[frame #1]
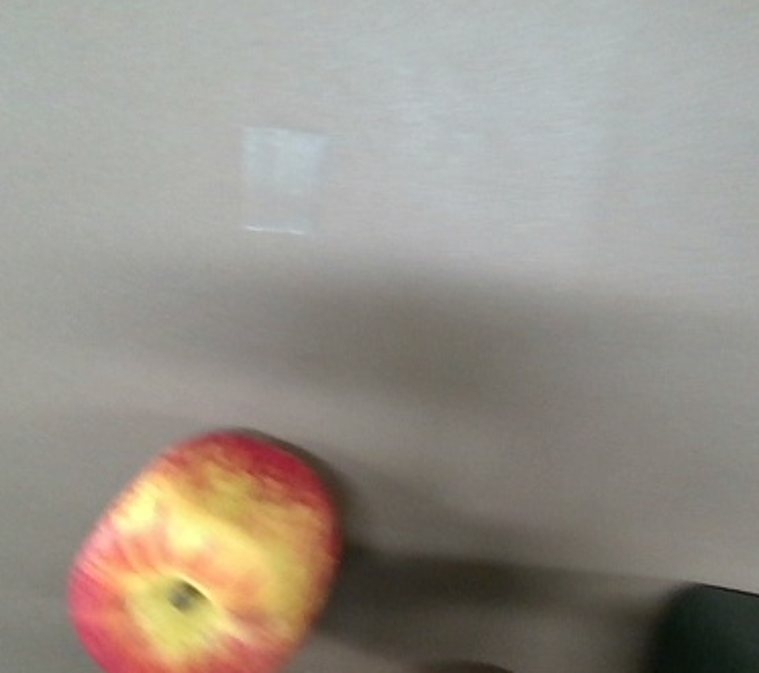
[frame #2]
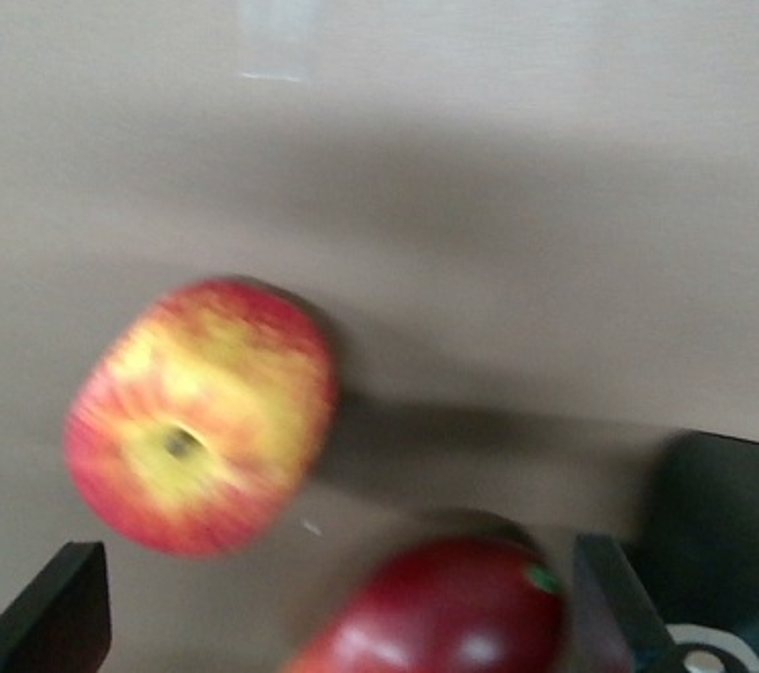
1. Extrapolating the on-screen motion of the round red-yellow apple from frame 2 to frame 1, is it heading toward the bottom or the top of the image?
the bottom
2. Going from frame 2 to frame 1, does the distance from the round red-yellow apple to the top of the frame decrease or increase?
increase
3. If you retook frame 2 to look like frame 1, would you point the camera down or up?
up
